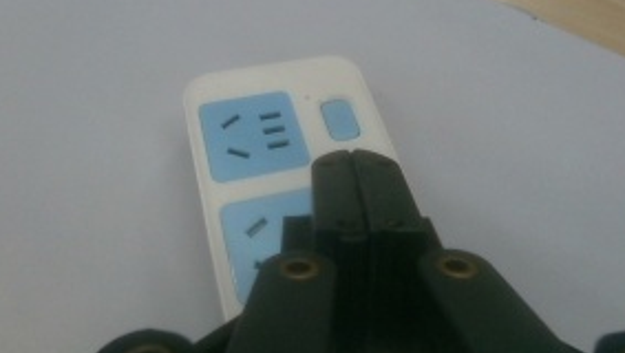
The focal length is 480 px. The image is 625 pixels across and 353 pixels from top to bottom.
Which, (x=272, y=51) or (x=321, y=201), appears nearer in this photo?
(x=321, y=201)

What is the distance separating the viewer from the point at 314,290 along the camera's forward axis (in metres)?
0.069

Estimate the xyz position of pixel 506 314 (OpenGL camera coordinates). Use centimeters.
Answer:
(2.5, -1.8, -6.3)

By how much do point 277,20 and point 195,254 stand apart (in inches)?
5.10

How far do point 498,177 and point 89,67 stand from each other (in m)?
0.192

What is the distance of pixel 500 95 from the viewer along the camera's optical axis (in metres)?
0.236

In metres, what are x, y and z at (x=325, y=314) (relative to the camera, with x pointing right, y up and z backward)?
(0.002, -0.018, -0.064)

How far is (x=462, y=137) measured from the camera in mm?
221

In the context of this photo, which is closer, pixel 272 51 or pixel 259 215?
pixel 259 215

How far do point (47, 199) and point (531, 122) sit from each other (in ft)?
0.706

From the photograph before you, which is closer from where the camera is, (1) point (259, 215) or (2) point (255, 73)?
(1) point (259, 215)

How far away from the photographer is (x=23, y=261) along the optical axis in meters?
0.173

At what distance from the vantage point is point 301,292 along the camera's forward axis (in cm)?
6.9

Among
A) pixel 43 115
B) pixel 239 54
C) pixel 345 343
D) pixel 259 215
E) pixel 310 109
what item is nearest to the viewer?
pixel 345 343

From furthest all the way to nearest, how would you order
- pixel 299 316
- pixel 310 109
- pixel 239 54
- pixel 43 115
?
pixel 239 54, pixel 43 115, pixel 310 109, pixel 299 316

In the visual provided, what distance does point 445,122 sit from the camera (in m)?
0.224

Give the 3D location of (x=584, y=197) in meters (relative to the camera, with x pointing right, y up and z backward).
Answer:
(0.120, -0.009, -0.212)

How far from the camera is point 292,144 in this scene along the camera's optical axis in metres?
0.172

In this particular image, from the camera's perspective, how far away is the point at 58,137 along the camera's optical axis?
0.199m

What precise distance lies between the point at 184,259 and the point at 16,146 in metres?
0.087

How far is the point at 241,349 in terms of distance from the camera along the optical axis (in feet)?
0.188
